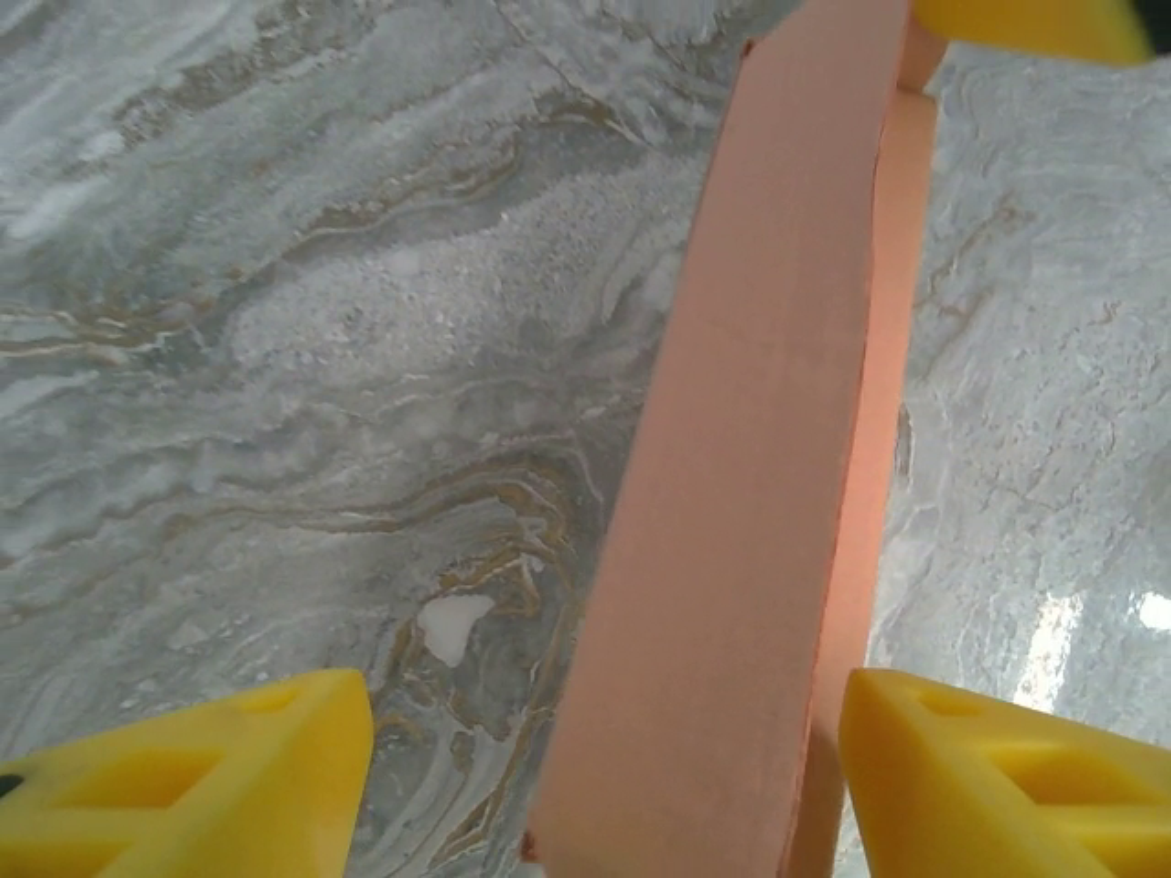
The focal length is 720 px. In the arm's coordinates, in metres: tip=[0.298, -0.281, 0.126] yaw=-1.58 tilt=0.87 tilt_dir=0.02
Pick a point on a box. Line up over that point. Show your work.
Box: pixel (732, 531)
Spot straight below the gripper: (605, 713)
Error right in the image ≈ 0.018 m
Error up in the image ≈ 0.023 m
Image right, in the arm's axes = (cos(yaw), sin(yaw)) = (cos(-1.58), sin(-1.58)) = (-0.009, -1.000)
Image up, in the arm's axes = (-sin(yaw), cos(yaw)) = (1.000, -0.009)
Move = error right * image right + error up * image up = 0.018 * (-0.009, -1.000) + 0.023 * (1.000, -0.009) = (0.023, -0.018) m
Goal = tip + move = (0.298, -0.281) + (0.023, -0.018) = (0.321, -0.299) m
Length of the move = sqrt(0.023^2 + (-0.018)^2) = 0.029 m
Lined up already (within 0.02 m)? 0.029 >= 0.02, so no
